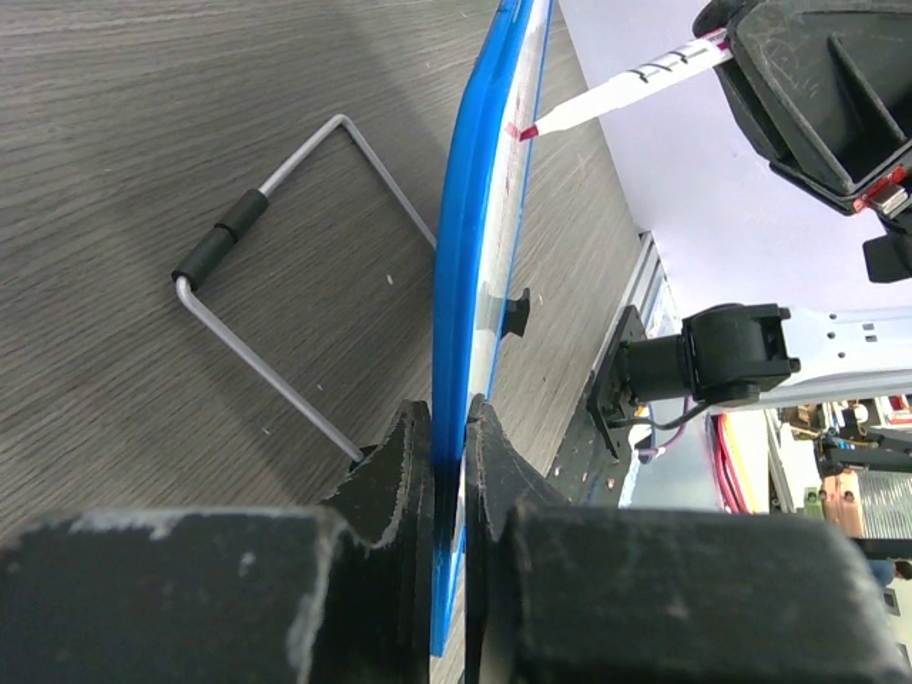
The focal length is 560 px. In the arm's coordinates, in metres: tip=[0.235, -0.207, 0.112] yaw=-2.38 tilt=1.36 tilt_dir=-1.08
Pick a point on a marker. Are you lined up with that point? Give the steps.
Marker: at (704, 53)
Spot straight below the gripper: (233, 451)
Offset right in the image ≈ 0.048 m
Offset up in the image ≈ 0.121 m
Image right, in the arm's axes = (cos(yaw), sin(yaw)) = (cos(-2.38), sin(-2.38)) = (-0.724, -0.690)
Image up, in the arm's axes = (-sin(yaw), cos(yaw)) = (0.690, -0.724)
Move = offset right * image right + offset up * image up = 0.048 * (-0.724, -0.690) + 0.121 * (0.690, -0.724) = (0.049, -0.121) m
New position = tip + move = (0.235, -0.207) + (0.049, -0.121) = (0.284, -0.328) m
Length of the move = sqrt(0.049^2 + (-0.121)^2) = 0.131 m
Lined up (within 0.02 m)? 0.131 >= 0.02, so no
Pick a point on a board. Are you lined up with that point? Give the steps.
Board: at (489, 148)
Spot straight below the gripper: (233, 451)
Offset right in the image ≈ -0.051 m, ignoring height (the point only appears right of the landing spot because of the viewpoint)
Offset up in the image ≈ 0.028 m
Image right, in the arm's axes = (cos(yaw), sin(yaw)) = (cos(-2.38), sin(-2.38)) = (-0.724, -0.690)
Image up, in the arm's axes = (-sin(yaw), cos(yaw)) = (0.690, -0.724)
Move = offset right * image right + offset up * image up = -0.051 * (-0.724, -0.690) + 0.028 * (0.690, -0.724) = (0.056, 0.015) m
New position = tip + move = (0.235, -0.207) + (0.056, 0.015) = (0.291, -0.192) m
Length of the move = sqrt(0.056^2 + 0.015^2) = 0.058 m
Lined up (within 0.02 m)? 0.058 >= 0.02, so no
